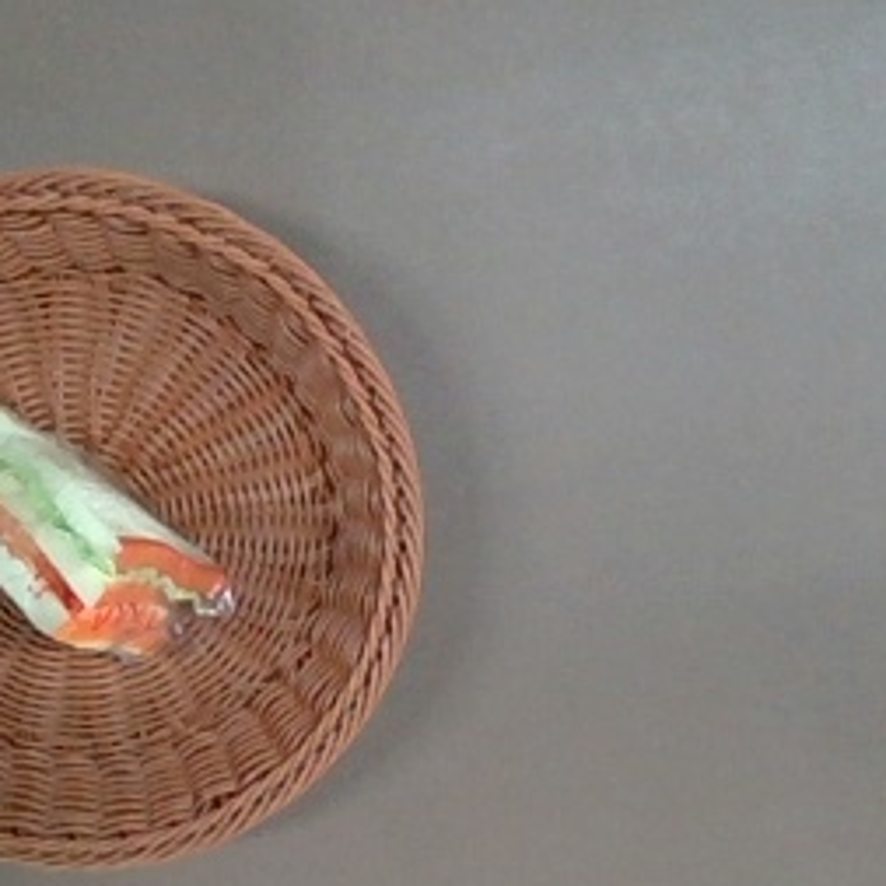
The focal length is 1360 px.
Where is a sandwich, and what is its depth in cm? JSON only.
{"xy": [61, 516], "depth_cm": 50.9}
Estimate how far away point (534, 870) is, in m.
0.650
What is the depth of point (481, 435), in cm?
60.7
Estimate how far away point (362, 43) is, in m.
0.572
